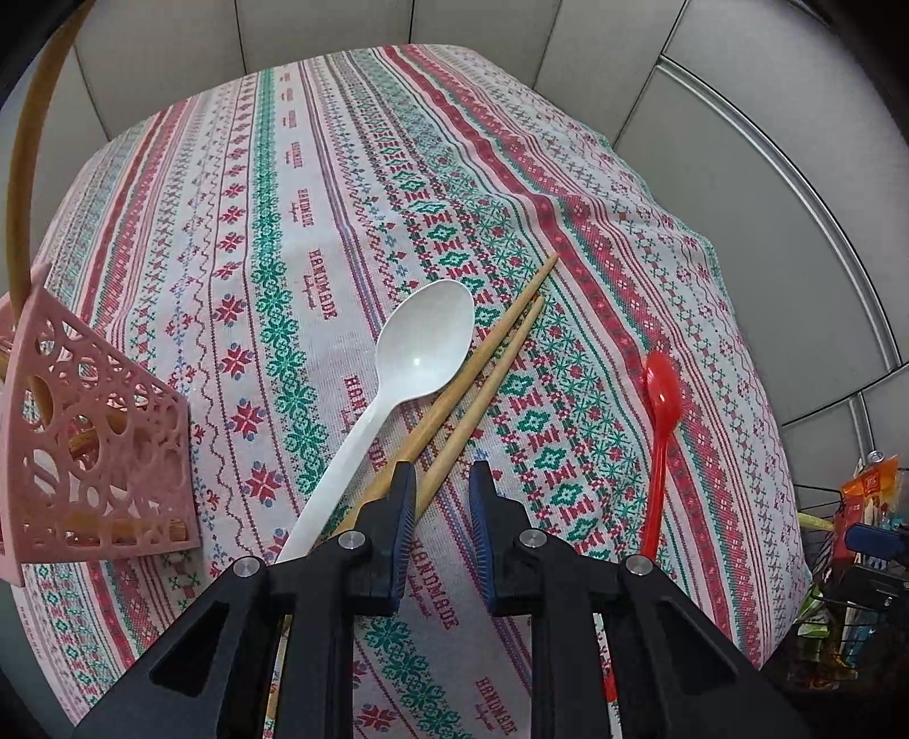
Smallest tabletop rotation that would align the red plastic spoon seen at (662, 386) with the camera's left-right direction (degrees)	81
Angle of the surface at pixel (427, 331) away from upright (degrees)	76
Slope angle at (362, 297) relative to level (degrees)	0
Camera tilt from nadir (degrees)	23
